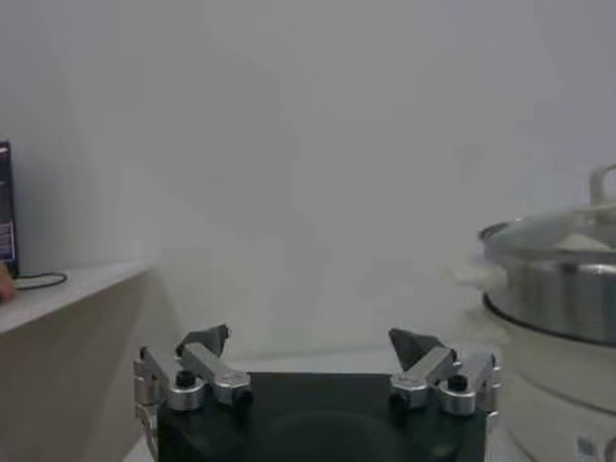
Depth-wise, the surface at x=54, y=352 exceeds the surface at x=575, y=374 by 48 centimetres.
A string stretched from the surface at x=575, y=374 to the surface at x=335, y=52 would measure 56 centimetres.
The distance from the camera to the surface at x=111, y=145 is 76 centimetres.
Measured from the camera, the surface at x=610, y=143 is 63 centimetres away.
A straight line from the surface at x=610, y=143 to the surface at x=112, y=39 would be 85 centimetres long.
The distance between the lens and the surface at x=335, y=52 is 68 centimetres.
